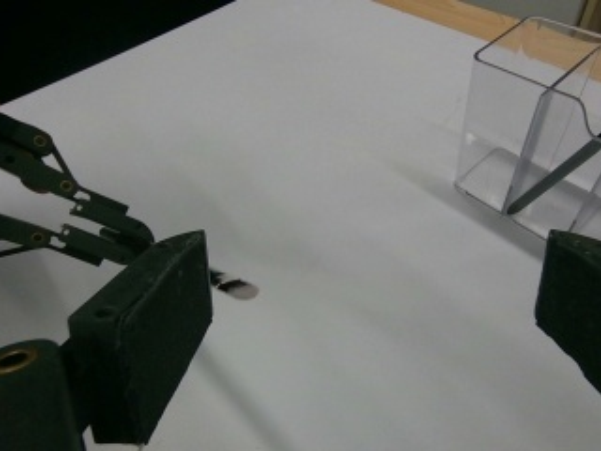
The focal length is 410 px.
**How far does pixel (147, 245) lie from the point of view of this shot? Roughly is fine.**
22 centimetres.

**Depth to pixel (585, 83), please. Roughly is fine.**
22 centimetres.

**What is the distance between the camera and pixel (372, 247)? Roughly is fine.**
27 centimetres.

